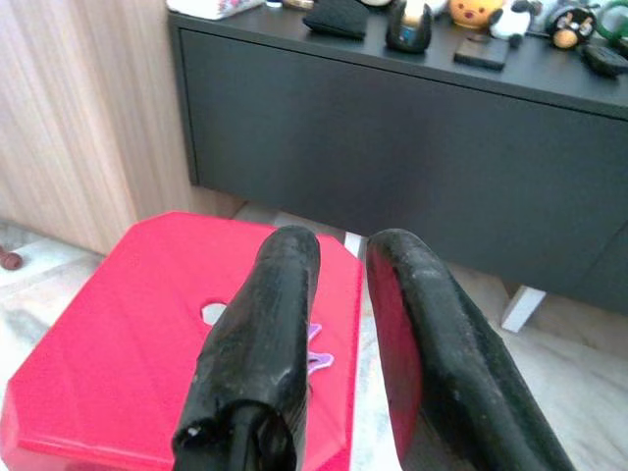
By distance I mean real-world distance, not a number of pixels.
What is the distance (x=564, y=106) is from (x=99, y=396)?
0.618 m

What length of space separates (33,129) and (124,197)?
185 mm

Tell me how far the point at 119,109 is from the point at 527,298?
83.9 centimetres

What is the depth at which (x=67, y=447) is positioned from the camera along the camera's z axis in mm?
267

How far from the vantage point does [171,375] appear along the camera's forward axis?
30.6 cm

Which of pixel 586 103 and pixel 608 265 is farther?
pixel 608 265

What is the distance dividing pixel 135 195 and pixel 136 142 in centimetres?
9.5

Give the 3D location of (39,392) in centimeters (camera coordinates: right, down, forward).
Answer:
(-19.9, 12.1, 29.2)

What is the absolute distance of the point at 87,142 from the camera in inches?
25.65

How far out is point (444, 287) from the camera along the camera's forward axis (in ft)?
0.223

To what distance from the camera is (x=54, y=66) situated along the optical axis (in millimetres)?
577

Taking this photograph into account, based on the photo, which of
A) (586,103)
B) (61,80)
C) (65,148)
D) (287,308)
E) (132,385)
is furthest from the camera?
(65,148)

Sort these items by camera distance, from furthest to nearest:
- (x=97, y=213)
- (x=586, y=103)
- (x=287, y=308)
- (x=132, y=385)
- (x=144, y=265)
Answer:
(x=97, y=213) → (x=586, y=103) → (x=144, y=265) → (x=132, y=385) → (x=287, y=308)

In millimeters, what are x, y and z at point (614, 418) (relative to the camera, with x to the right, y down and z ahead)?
(584, 366, 753)

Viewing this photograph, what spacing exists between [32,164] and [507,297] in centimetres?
105.9

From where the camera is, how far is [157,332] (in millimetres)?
332

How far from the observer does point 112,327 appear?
33.2 cm

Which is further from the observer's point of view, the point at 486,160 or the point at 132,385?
the point at 486,160

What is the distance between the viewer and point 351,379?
1.031 feet

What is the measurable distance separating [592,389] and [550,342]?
0.360ft

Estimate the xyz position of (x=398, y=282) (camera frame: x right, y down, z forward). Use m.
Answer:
(0.016, 0.010, 0.073)

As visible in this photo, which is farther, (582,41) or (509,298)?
(509,298)

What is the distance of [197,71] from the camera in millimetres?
683
